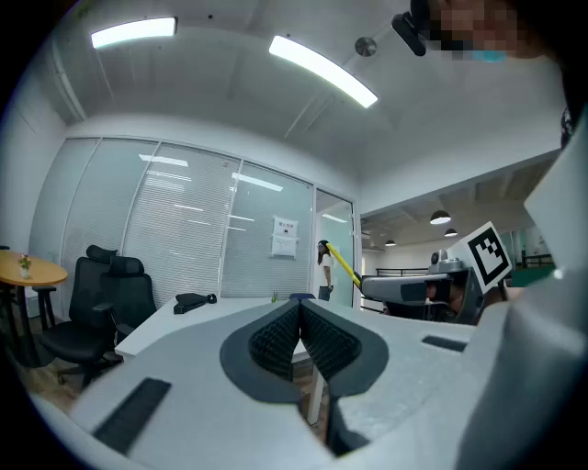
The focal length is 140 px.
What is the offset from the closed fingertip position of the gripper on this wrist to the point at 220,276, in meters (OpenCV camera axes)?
(-0.754, 0.376, 1.127)

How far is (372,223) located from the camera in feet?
16.76

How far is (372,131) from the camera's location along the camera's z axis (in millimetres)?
2018

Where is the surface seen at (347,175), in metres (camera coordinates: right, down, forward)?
(1.001, -1.112, 2.459)

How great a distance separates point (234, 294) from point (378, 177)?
9.212 feet

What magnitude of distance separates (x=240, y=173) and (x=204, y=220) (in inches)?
27.05

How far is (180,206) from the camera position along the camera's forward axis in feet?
3.76

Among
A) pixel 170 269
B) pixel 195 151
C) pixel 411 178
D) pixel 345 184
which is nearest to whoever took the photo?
pixel 170 269

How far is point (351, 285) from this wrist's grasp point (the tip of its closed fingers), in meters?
2.36

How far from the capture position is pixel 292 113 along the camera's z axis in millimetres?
1804

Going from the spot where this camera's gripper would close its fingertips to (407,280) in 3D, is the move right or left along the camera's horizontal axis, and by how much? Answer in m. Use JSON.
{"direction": "right", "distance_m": 0.117}

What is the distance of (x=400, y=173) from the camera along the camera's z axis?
1791 mm

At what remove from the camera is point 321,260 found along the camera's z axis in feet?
6.21

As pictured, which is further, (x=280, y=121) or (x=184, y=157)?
(x=280, y=121)

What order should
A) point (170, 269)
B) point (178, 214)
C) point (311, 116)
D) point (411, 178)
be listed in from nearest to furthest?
1. point (170, 269)
2. point (178, 214)
3. point (411, 178)
4. point (311, 116)

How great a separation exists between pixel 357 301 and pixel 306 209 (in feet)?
5.68

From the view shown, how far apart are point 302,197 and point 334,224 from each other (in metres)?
0.69

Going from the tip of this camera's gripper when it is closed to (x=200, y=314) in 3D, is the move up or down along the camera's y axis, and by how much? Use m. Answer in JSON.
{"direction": "down", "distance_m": 0.503}

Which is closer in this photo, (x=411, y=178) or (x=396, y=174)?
(x=411, y=178)

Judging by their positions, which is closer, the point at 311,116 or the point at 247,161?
the point at 247,161

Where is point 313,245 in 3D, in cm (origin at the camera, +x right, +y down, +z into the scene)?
(23.9, 16.0, 180.8)

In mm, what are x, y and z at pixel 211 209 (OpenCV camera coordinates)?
(-871, -247, 1303)

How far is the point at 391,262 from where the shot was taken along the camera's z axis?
5.70 metres

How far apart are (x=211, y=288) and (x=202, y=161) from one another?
1.40m

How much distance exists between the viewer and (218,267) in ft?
4.11

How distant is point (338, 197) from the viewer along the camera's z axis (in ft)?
7.41

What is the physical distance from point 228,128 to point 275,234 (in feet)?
5.12
